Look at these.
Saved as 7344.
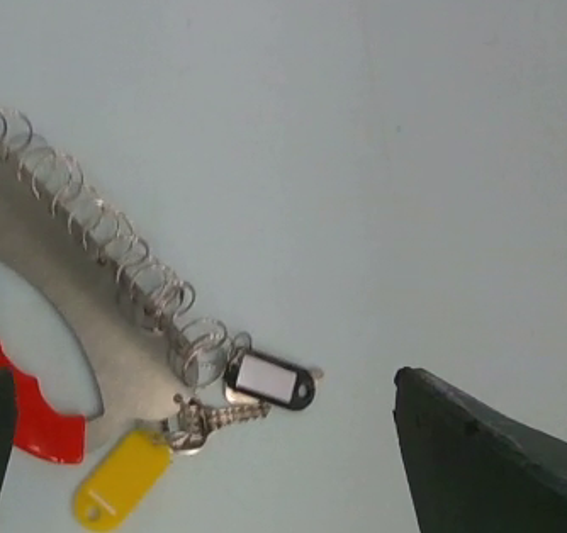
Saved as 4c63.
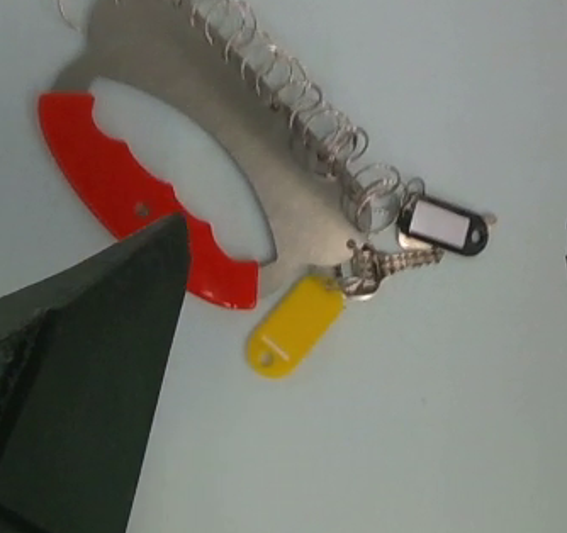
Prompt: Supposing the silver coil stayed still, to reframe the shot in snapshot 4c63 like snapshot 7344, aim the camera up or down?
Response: Up

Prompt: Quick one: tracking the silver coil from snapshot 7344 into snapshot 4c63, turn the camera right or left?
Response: Right

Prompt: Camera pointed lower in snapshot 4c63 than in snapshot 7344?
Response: Yes

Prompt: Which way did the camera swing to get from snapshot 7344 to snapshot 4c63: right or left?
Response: Left

